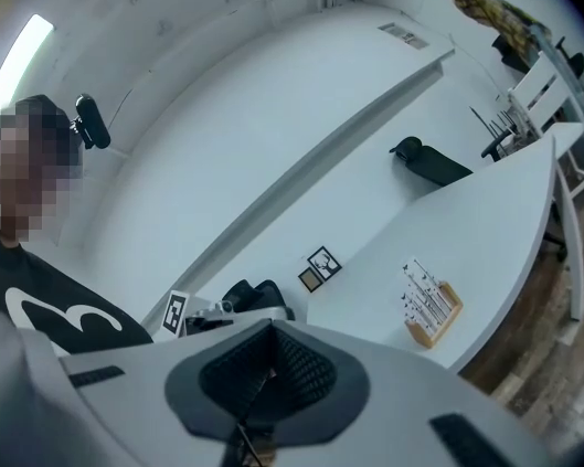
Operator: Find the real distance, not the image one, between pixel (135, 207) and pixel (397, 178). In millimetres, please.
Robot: About 2263 mm.
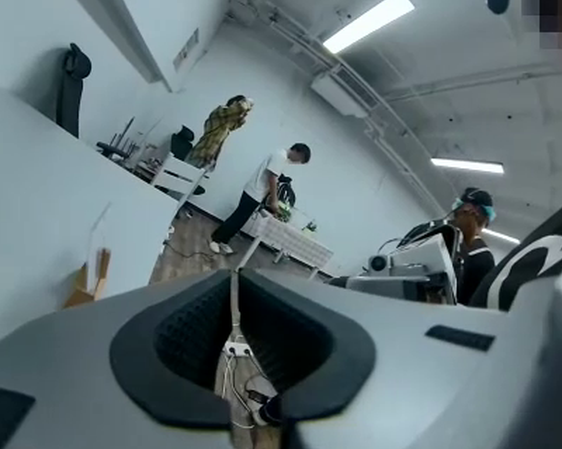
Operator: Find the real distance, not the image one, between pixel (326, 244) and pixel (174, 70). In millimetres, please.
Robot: About 3815 mm.
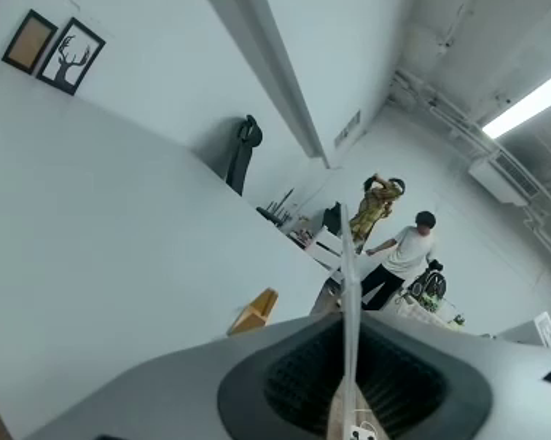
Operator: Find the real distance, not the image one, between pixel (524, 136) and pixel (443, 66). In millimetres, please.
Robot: About 1329 mm.
